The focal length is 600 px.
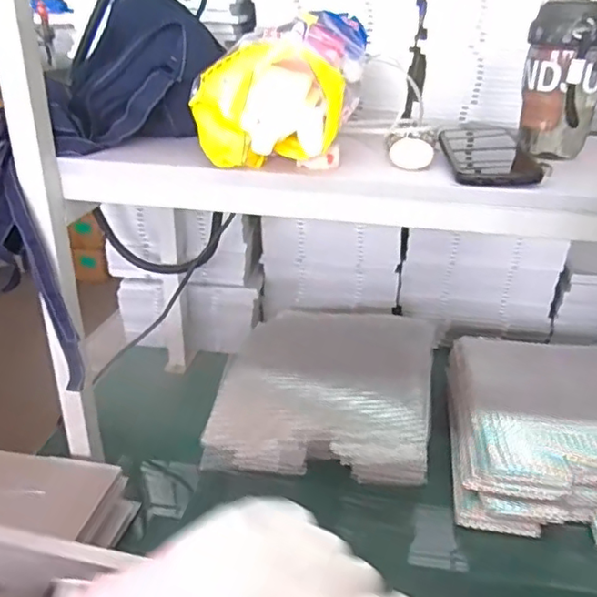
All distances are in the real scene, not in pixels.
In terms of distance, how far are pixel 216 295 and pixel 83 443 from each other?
368mm

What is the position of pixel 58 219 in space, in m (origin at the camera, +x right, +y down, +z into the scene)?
(-0.267, -0.088, 0.662)

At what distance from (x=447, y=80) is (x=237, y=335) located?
0.566m

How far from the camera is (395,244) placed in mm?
1075

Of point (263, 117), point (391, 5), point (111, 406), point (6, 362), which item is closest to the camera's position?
point (263, 117)

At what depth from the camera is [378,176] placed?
0.608 m

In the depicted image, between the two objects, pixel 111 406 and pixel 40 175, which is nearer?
pixel 40 175

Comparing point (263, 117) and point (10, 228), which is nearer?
point (263, 117)

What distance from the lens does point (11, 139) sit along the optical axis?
61.4cm

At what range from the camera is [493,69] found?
3.072 ft

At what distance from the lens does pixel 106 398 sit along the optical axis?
108.1 centimetres

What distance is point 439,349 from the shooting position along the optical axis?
1.153 meters

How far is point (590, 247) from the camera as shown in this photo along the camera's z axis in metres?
1.029

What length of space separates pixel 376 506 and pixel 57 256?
57.5 cm

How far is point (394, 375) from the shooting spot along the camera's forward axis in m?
0.828

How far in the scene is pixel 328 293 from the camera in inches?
45.06

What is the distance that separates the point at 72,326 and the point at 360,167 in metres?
0.382

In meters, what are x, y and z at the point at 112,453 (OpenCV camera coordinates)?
(-0.336, 0.280, 1.075)

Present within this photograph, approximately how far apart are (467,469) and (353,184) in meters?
0.427

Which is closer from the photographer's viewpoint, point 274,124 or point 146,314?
point 274,124

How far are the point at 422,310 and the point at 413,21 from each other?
0.521m

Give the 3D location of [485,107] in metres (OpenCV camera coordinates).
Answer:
(0.302, -0.308, 0.962)

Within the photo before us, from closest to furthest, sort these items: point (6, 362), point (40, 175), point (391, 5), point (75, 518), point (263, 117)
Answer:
point (263, 117) < point (40, 175) < point (75, 518) < point (391, 5) < point (6, 362)
